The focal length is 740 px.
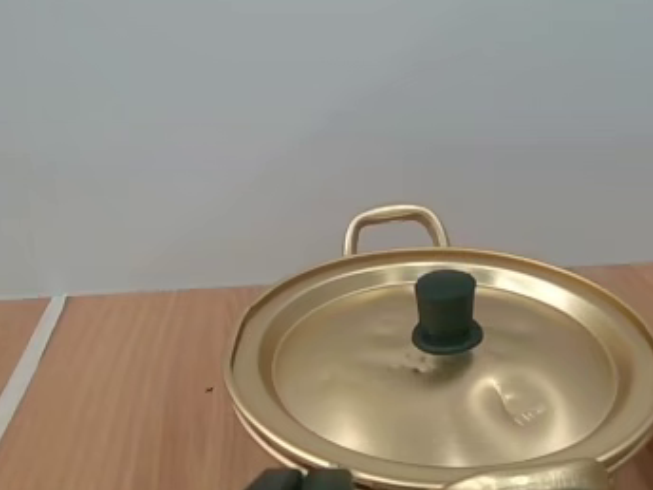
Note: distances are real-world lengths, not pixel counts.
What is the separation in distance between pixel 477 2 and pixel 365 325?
0.719 feet

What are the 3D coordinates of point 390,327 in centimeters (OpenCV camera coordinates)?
(2.6, 3.3, 29.5)

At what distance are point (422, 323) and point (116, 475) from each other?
0.16 metres

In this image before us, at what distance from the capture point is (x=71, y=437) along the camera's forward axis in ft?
1.18

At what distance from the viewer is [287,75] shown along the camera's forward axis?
0.44 m

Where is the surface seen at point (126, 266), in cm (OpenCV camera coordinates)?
(-12.7, 1.5, 48.5)

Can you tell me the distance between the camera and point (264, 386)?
0.874 ft

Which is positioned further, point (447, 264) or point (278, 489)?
point (447, 264)

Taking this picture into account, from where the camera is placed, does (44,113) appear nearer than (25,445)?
No

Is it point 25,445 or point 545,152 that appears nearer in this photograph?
point 25,445

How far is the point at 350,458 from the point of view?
0.741 feet

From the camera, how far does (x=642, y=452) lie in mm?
323

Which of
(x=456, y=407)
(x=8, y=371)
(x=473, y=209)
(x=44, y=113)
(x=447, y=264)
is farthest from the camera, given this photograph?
(x=473, y=209)

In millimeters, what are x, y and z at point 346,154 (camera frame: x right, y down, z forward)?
(13, -54, 458)

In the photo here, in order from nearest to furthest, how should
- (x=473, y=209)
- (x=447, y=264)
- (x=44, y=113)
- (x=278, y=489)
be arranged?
(x=278, y=489) → (x=447, y=264) → (x=44, y=113) → (x=473, y=209)

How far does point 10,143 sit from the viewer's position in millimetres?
448

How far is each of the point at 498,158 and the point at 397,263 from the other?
14.7cm

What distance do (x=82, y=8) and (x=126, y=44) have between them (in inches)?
1.08

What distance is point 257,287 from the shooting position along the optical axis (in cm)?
49.2

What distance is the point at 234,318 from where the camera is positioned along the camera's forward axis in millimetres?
456

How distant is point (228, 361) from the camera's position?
0.914 feet

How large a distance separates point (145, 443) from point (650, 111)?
0.35 metres

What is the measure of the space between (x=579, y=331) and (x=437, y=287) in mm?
71
